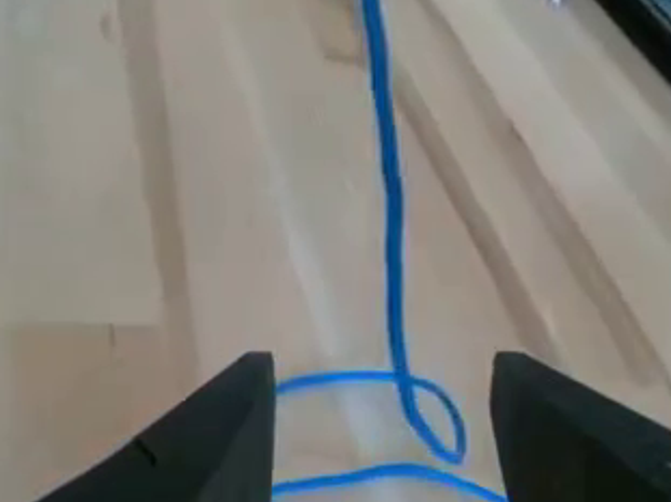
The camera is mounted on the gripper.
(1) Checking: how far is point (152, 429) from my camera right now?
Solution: 7 cm.
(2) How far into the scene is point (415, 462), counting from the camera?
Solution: 19 cm.
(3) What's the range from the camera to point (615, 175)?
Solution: 33 cm.
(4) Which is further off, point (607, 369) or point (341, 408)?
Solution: Point (607, 369).
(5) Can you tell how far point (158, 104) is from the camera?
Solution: 26 cm.
